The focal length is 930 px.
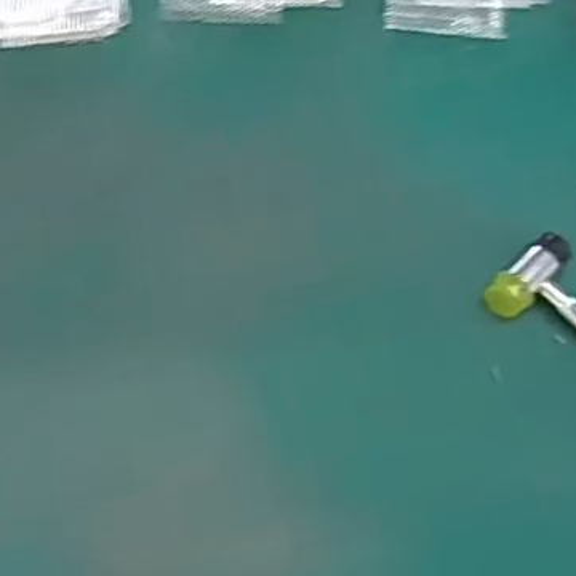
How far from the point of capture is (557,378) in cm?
67.0

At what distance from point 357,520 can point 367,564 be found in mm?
31

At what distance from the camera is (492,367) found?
0.69 m

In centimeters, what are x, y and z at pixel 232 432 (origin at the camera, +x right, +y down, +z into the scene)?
(-4.5, 11.5, 75.7)

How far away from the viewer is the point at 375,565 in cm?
72.0

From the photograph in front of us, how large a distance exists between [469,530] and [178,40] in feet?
1.42

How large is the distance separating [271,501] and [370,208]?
241mm

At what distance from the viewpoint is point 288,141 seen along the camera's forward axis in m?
0.75

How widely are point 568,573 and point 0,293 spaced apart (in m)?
0.46

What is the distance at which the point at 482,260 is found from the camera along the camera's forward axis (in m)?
0.70

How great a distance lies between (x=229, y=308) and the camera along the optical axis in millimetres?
763

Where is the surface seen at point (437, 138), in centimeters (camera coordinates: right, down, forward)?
(11.3, -11.4, 71.1)

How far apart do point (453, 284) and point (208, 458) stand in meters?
0.24

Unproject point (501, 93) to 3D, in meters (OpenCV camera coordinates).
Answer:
(0.158, -0.144, 0.694)

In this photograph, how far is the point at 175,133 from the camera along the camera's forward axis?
75.0cm

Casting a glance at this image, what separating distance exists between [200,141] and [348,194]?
0.418 ft

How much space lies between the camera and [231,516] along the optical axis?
29.37 inches

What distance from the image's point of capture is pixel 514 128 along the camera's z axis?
68.4cm
